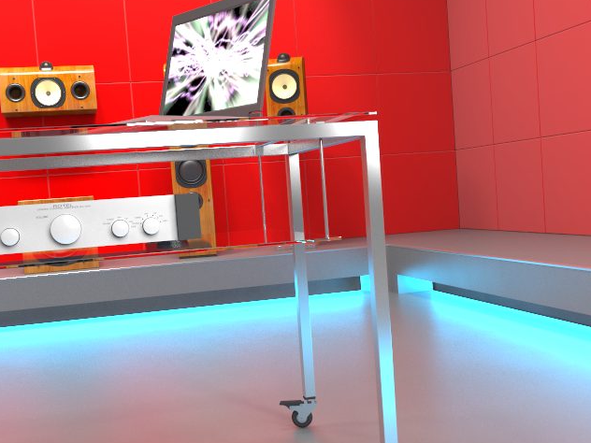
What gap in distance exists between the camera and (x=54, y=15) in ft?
15.3

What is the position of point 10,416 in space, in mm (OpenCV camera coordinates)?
(-785, 537, 2272)

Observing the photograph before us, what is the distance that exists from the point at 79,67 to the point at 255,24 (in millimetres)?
3074

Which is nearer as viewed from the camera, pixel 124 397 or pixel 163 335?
pixel 124 397

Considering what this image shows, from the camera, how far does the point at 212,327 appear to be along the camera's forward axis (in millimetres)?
3580

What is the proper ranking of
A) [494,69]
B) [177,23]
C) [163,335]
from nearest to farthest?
[177,23] < [163,335] < [494,69]

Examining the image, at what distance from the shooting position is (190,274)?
13.4 feet

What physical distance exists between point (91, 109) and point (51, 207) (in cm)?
331

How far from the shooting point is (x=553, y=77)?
4.18 meters

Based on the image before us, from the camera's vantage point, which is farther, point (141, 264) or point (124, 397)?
point (141, 264)

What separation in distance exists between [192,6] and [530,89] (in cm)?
198

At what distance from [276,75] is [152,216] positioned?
11.1 feet

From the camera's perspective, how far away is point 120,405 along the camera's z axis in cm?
231

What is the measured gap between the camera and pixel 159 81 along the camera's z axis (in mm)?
4808

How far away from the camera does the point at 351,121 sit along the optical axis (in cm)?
153

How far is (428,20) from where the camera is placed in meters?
5.23

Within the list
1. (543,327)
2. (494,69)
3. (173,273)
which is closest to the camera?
(543,327)

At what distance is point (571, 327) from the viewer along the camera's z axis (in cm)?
300

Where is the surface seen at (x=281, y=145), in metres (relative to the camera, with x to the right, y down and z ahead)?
(-0.03, -0.18, 1.92)

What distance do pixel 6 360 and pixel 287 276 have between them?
1527 millimetres

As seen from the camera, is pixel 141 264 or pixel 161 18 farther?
pixel 161 18

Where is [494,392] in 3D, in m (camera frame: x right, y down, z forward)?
(0.52, 0.45, 2.16)

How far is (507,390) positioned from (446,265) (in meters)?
1.51
